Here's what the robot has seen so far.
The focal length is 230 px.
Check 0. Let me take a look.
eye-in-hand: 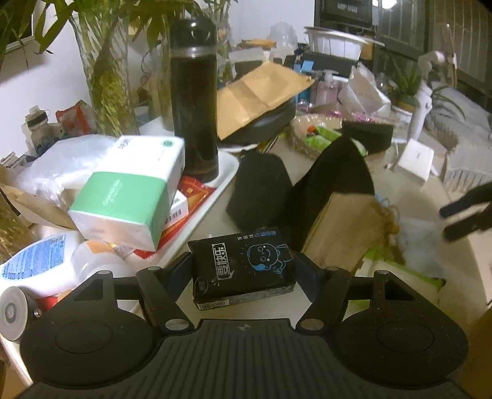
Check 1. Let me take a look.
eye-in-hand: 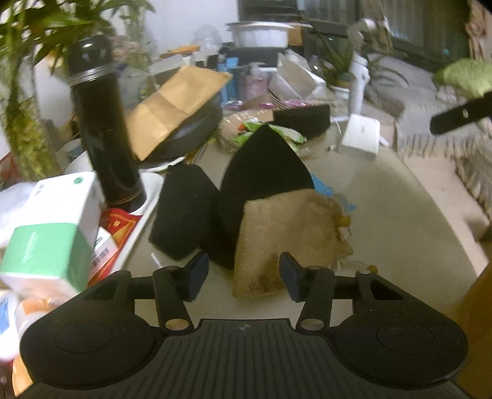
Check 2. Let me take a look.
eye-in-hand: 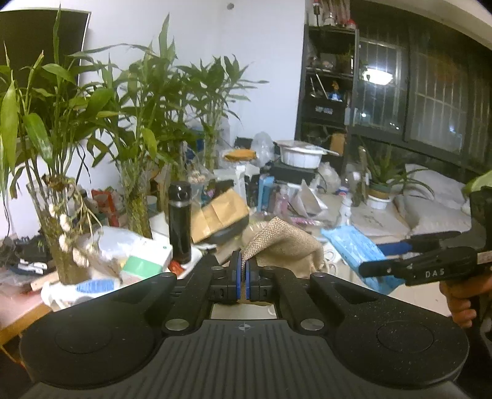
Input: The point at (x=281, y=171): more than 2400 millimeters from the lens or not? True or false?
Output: False
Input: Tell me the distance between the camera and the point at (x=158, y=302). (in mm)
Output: 71 millimeters
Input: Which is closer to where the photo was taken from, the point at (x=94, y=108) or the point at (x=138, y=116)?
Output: The point at (x=94, y=108)
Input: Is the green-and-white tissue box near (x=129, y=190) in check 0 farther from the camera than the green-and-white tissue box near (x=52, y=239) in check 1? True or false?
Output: True
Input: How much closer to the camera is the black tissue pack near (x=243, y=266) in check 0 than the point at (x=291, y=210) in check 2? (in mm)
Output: 872 millimeters
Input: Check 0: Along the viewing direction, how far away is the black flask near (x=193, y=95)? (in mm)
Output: 268 millimeters
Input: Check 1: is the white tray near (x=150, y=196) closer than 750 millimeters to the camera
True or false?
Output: True
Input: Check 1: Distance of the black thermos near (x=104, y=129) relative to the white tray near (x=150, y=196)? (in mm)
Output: 119 millimeters
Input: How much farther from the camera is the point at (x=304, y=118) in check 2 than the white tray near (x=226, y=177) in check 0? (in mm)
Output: 1121 millimeters
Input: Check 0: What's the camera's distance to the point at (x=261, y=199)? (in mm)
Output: 261 millimeters
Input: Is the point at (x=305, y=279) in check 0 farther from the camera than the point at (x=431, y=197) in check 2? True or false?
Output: False
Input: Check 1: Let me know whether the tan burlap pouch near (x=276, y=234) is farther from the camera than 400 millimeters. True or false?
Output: False
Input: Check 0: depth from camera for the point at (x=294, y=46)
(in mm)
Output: 802 millimeters
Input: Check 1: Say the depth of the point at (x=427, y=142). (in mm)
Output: 1060 millimeters
